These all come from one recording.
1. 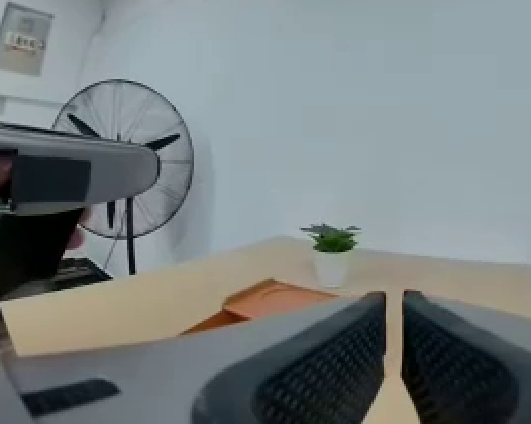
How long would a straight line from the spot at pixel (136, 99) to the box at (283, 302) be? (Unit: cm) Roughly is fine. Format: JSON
{"value_cm": 129}
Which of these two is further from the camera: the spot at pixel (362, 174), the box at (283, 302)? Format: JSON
{"value": "spot at pixel (362, 174)"}
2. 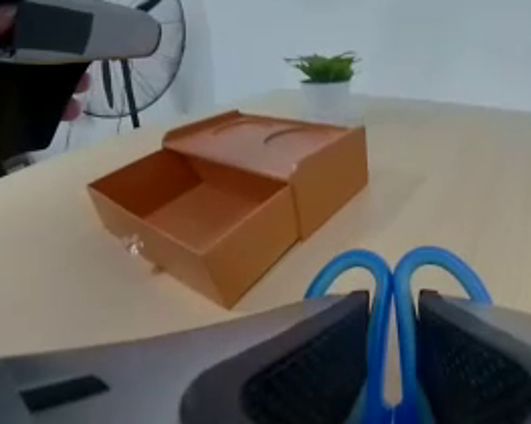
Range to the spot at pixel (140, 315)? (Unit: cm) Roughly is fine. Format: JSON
{"value_cm": 27}
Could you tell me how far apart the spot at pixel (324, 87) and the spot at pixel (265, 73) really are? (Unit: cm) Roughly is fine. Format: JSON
{"value_cm": 66}
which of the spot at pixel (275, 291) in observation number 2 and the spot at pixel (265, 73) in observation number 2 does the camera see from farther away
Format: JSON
{"value": "spot at pixel (265, 73) in observation number 2"}
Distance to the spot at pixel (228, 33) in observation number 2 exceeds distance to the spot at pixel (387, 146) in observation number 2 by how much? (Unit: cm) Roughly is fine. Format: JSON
{"value_cm": 69}
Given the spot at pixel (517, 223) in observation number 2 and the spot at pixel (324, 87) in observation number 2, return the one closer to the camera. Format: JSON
{"value": "spot at pixel (517, 223) in observation number 2"}
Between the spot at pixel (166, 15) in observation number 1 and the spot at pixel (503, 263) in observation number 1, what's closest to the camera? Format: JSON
{"value": "spot at pixel (503, 263) in observation number 1"}
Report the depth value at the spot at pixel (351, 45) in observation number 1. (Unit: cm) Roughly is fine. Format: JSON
{"value_cm": 101}
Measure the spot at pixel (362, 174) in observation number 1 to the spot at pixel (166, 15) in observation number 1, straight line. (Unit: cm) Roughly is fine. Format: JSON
{"value_cm": 170}
